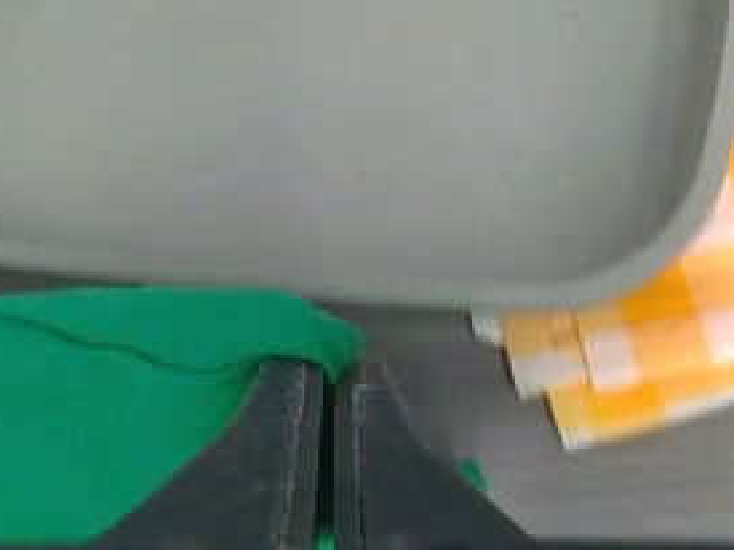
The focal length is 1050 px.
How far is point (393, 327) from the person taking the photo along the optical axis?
15.95 inches

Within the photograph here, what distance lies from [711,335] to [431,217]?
0.11m

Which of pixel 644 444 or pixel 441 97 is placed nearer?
pixel 644 444

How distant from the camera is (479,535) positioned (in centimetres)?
8.2

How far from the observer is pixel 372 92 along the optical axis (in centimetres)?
42.3

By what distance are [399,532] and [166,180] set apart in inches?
14.29

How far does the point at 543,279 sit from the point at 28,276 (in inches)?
8.31

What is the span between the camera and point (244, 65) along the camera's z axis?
1.432 ft

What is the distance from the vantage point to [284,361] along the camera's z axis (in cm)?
13.6

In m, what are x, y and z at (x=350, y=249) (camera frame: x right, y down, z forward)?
(-0.006, -0.010, 0.411)

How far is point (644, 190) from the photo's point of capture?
378mm

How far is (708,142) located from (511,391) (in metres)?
0.12

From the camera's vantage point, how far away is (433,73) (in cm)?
42.0

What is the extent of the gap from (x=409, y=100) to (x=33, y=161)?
16.3 cm

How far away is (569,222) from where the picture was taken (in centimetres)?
39.2

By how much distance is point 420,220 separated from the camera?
0.41 meters

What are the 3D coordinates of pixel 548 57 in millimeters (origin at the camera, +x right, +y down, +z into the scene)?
(71, -86, 412)

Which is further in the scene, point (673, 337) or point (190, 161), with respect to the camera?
point (190, 161)

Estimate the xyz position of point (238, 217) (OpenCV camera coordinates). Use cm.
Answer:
(-5.2, -2.3, 42.2)

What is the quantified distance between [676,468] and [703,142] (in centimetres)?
11.8
